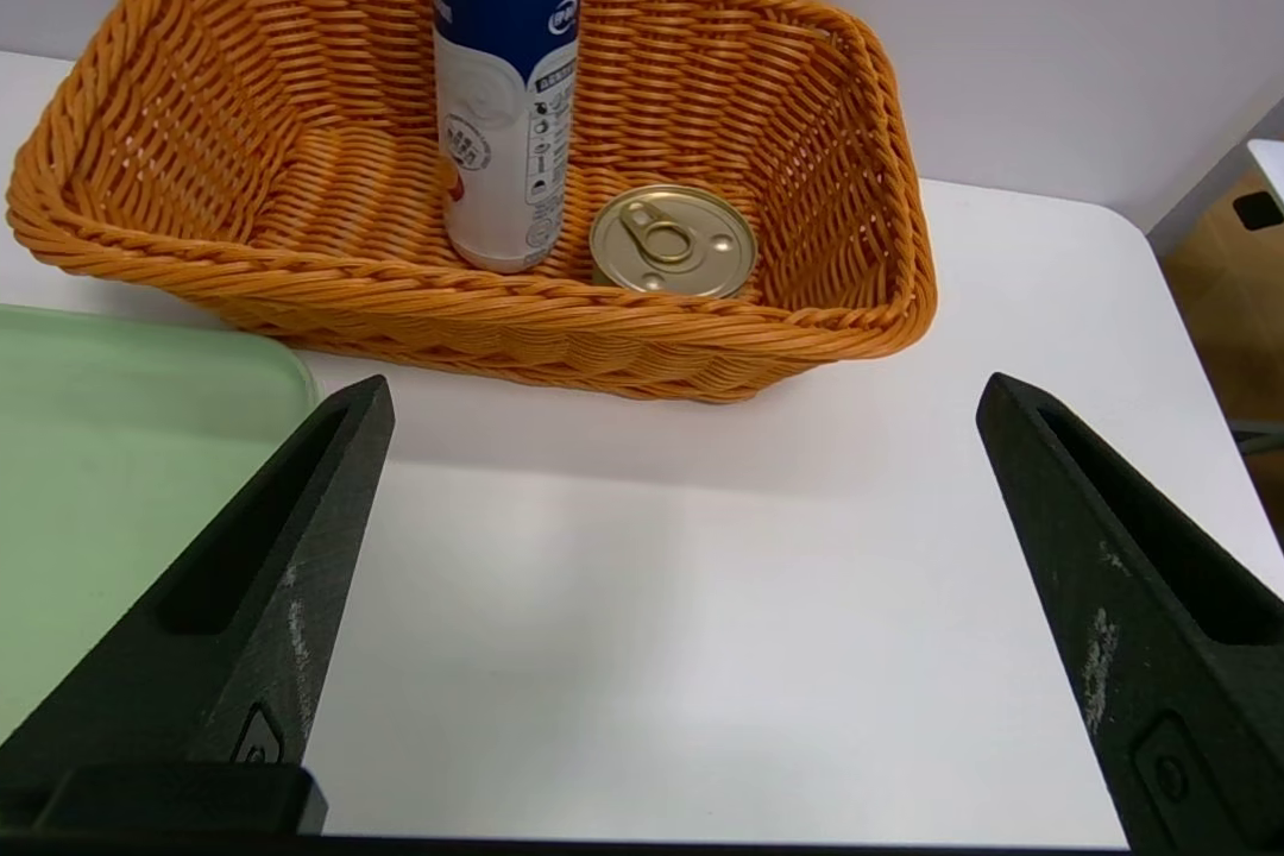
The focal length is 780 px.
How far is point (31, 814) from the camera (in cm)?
6.3
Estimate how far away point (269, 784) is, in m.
0.062
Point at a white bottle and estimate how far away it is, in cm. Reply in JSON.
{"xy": [508, 132], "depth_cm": 27.2}
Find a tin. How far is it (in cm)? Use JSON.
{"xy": [673, 240], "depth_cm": 31.5}
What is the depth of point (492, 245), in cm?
32.2
